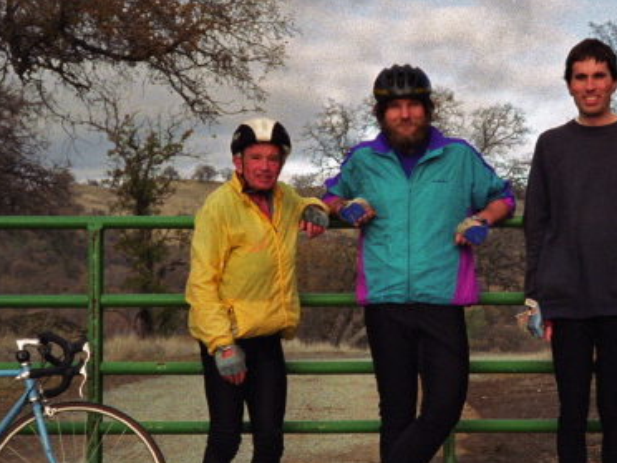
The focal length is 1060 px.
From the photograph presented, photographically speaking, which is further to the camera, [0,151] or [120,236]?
[120,236]

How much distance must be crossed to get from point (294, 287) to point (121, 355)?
49.1ft

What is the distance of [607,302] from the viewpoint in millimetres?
4739

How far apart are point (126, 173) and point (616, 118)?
87.7 feet

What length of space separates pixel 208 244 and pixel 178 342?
1781 cm

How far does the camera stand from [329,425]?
17.6ft

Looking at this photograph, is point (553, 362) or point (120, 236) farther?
point (120, 236)

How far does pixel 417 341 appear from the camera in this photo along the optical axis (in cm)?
496

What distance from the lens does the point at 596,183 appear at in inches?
190

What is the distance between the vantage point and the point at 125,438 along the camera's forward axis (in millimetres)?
5277

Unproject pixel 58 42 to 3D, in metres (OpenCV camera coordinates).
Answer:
(-4.14, -3.17, 18.41)

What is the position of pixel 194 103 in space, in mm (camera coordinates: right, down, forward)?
(-2003, -2284, 19386)

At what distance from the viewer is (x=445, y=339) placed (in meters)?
4.84

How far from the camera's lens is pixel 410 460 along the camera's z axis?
487cm

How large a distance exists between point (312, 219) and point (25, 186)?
54.6ft

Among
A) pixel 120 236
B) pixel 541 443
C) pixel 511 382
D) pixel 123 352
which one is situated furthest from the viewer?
pixel 120 236

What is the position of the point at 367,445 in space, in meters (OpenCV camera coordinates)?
(0.51, 1.84, 9.12)

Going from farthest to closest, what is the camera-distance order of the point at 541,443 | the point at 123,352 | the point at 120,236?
the point at 120,236 > the point at 123,352 > the point at 541,443

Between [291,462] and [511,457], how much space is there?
6.01ft

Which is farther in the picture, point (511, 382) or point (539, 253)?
point (511, 382)

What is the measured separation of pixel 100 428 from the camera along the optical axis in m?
5.19

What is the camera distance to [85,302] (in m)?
5.59

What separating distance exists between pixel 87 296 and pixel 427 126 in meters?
1.98
